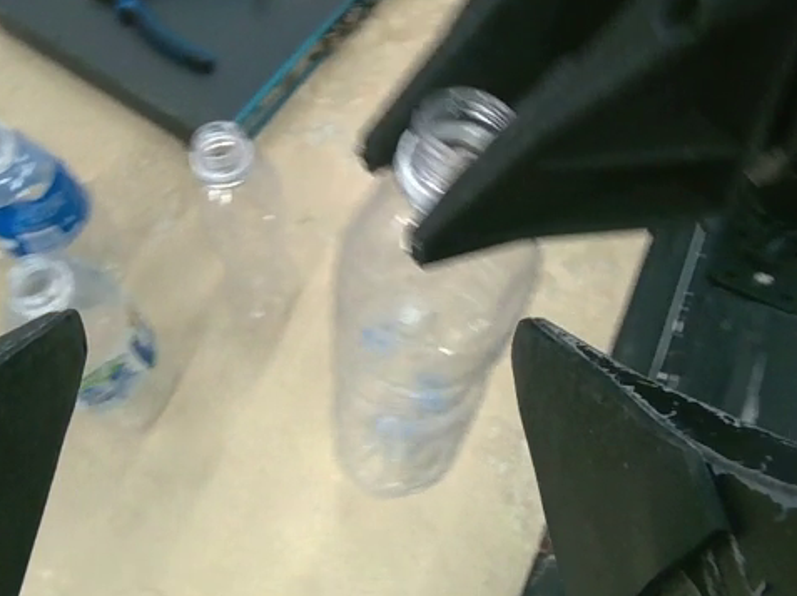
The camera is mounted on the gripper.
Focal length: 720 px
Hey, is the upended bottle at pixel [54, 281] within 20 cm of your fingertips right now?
No
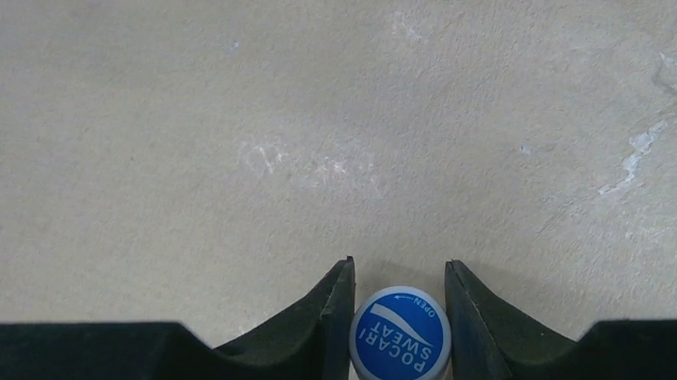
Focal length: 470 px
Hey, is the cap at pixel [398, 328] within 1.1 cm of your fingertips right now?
No
